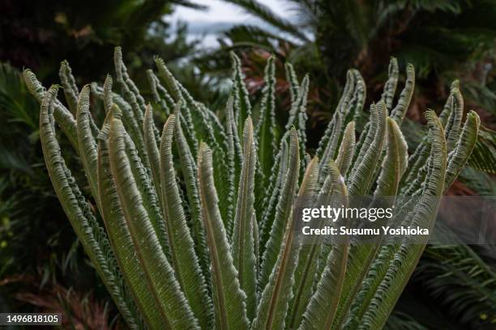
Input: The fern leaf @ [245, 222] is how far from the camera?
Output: 1.38 m
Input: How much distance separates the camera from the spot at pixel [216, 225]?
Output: 1.27 m
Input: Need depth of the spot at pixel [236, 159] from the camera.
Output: 1.76 m
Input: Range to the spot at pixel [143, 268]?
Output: 1.33 m
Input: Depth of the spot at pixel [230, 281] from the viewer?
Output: 1.34 m
